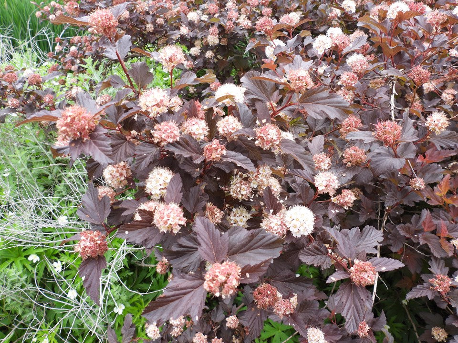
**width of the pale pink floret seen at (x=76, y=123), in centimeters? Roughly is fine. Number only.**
4

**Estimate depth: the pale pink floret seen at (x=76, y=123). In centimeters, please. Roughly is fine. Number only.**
38

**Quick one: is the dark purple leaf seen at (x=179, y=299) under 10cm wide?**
Yes

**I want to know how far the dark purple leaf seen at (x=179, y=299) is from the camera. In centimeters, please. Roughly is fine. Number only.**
35

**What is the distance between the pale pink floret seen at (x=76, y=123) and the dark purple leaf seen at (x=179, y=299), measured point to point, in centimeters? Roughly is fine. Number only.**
23

